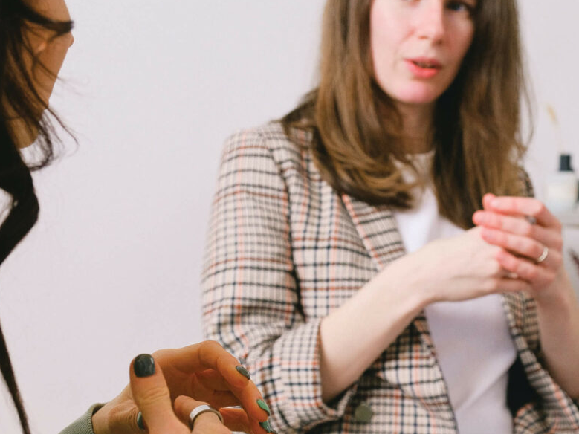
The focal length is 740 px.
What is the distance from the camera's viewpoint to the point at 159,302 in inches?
57.5

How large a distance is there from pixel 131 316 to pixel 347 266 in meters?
0.62

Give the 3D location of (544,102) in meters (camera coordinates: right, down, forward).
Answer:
(0.67, -0.30, 1.93)

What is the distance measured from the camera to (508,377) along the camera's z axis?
1.02m

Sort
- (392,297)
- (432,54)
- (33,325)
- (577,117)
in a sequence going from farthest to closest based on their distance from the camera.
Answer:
(577,117), (33,325), (432,54), (392,297)

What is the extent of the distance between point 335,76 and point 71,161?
536mm

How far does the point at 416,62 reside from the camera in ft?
3.47

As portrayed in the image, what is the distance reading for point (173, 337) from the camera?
57.9 inches

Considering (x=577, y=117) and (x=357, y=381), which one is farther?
(x=577, y=117)

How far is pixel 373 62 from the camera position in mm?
1096

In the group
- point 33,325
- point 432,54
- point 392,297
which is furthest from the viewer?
point 33,325

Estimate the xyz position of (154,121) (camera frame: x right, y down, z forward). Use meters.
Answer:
(-0.26, -0.18, 1.42)

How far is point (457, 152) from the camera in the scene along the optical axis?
1.15 metres

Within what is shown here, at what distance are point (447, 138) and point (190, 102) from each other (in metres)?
0.54

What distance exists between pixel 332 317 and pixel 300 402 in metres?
0.11

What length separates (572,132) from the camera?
197cm

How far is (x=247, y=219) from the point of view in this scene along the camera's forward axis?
0.95 meters

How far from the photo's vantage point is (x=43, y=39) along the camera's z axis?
0.48m

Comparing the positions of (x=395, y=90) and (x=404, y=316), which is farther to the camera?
(x=395, y=90)

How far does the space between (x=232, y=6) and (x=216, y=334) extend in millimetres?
813

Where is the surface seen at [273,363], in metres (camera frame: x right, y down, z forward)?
(-0.02, 0.17, 0.88)

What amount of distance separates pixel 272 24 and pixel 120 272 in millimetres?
604

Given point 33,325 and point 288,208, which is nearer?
point 288,208
